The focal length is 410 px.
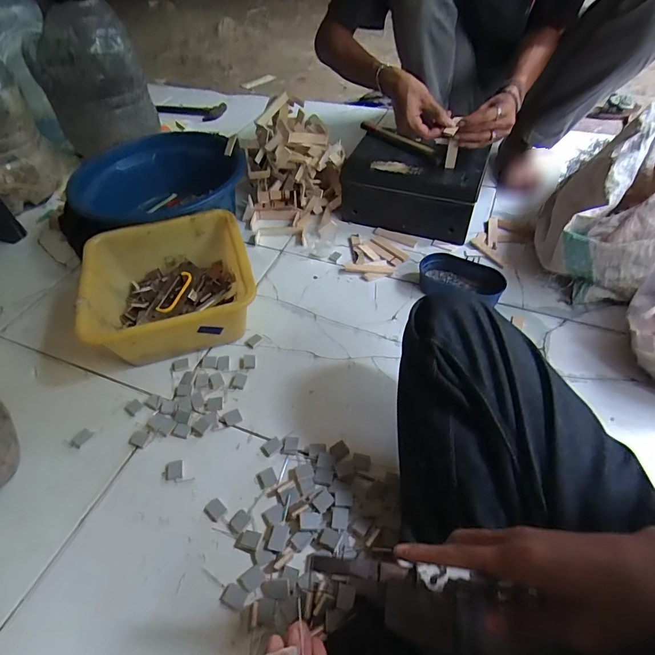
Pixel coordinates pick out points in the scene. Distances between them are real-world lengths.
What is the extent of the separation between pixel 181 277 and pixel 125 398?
23.2 centimetres

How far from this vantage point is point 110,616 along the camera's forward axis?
467 millimetres

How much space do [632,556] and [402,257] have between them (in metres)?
0.66

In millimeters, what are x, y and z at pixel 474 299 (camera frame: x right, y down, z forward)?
(179, -34, 501)

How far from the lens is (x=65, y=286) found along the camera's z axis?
837mm

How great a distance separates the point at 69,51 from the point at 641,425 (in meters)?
1.33

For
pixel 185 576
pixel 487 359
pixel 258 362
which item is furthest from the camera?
pixel 258 362

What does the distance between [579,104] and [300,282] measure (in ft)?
2.25

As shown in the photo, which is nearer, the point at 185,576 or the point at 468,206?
the point at 185,576

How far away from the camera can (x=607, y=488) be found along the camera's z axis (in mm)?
391

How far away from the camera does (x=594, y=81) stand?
0.82m

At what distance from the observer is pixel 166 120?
4.263 ft

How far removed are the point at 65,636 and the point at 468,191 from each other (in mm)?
881

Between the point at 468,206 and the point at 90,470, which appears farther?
the point at 468,206

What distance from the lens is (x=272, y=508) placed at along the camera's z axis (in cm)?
54.1

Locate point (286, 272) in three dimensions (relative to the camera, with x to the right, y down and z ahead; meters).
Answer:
(-0.083, -0.112, 0.841)

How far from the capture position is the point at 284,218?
0.96 m

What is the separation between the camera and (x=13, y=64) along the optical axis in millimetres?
1111

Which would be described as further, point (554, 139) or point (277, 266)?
point (554, 139)

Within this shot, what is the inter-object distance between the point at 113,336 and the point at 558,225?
32.23 inches

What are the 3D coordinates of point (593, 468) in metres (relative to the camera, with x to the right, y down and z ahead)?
(0.255, 0.136, 0.396)

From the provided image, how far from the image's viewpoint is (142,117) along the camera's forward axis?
109.1 centimetres

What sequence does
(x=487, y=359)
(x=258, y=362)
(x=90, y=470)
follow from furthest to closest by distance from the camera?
1. (x=258, y=362)
2. (x=90, y=470)
3. (x=487, y=359)
